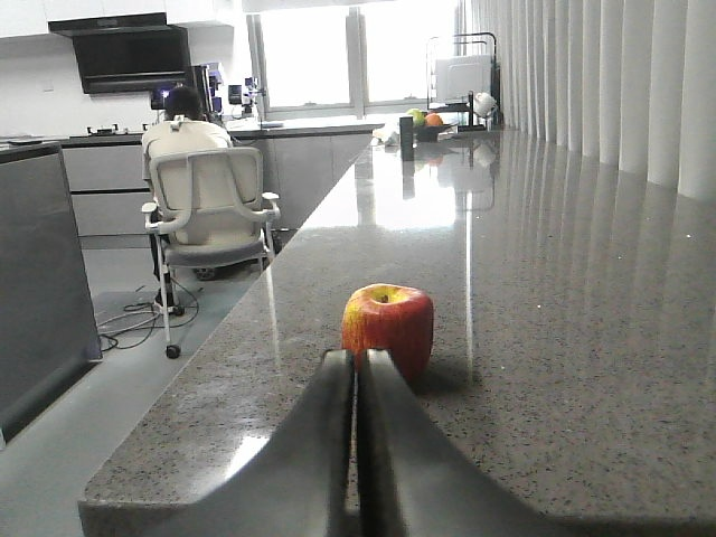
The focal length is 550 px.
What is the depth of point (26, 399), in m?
1.970
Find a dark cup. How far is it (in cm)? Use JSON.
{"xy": [406, 138], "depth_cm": 172.4}
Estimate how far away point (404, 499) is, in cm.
7.0
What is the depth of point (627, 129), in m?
1.222
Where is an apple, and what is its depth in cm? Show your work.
Position in the image: (387, 330)
Edges: (347, 302), (432, 346)
Size in pixels = √((432 − 347)² + (346 − 302)²) = 96 px
Actual size ≈ 6.7 cm
Distance from the camera = focal length × actual size ÷ size in pixels = 550 × 6.7 ÷ 96 = 38.4 cm
